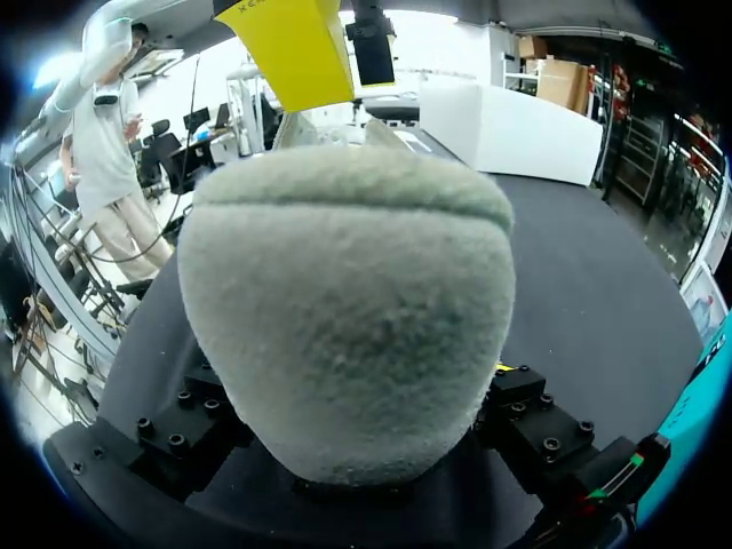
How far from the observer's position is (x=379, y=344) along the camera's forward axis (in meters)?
0.04

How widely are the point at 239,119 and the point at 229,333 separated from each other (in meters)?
2.32

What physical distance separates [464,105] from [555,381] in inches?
15.04

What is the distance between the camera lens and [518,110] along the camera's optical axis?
24.8 cm

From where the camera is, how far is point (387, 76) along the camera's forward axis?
0.11 meters

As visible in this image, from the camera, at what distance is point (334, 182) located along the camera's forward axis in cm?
3.6

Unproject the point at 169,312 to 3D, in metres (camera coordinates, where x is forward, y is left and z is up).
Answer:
(0.156, 0.172, -0.037)

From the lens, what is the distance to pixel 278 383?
0.04 metres

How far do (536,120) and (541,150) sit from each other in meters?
0.06

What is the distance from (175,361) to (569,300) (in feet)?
0.99

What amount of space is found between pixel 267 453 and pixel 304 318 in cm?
10.7

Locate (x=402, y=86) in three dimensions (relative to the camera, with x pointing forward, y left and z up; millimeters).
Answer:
(2780, -500, 2687)

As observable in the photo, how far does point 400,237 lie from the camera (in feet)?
0.12

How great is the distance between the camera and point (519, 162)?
0.31 m

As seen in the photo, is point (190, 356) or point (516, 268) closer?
point (190, 356)

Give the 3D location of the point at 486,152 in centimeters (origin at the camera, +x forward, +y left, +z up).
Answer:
(30.4, -18.0, 17.7)

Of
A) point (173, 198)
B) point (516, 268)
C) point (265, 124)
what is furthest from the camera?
point (265, 124)

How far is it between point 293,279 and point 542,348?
0.513 feet

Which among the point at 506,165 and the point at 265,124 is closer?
the point at 506,165

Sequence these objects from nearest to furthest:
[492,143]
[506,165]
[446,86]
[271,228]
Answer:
[271,228] < [492,143] < [506,165] < [446,86]

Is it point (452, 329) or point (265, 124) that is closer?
point (452, 329)

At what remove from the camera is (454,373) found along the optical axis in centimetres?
4.3

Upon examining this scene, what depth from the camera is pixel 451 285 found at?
37mm
